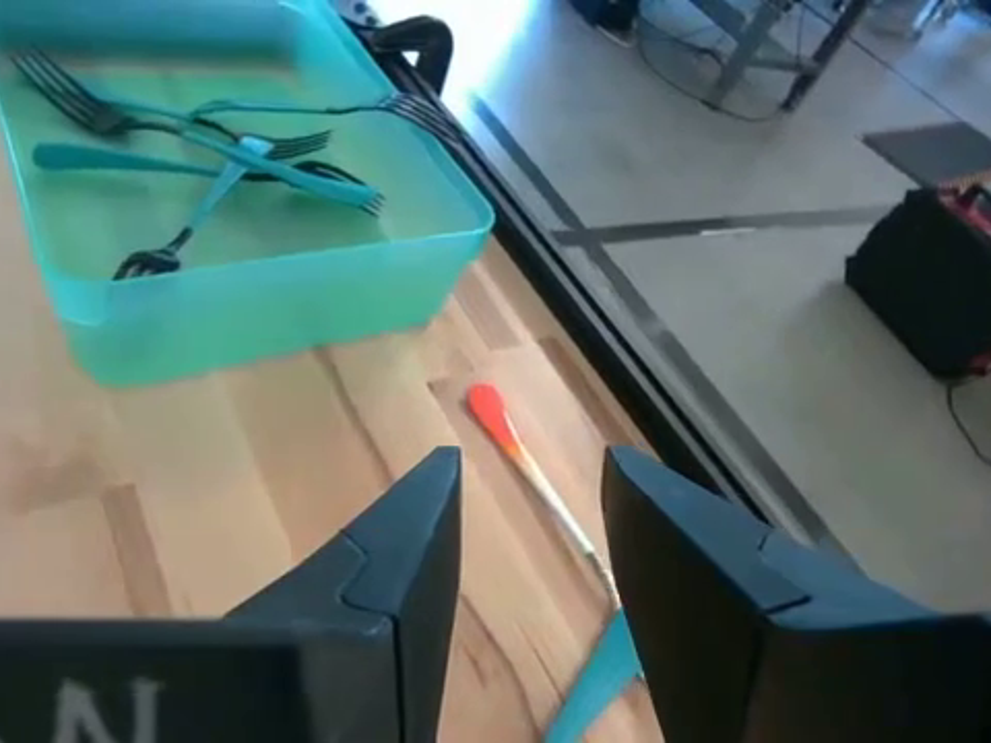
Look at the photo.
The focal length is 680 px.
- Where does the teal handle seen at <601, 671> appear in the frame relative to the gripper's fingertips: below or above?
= Below
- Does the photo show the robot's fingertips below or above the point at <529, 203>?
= Below
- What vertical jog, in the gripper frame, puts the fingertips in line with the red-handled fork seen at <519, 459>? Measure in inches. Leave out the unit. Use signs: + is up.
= -3.7
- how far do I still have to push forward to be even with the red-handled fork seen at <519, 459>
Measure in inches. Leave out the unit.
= 7.1
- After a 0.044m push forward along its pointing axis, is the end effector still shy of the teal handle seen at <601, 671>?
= Yep
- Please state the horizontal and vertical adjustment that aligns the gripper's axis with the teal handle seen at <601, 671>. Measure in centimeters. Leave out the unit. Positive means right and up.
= (3.4, -14.2)
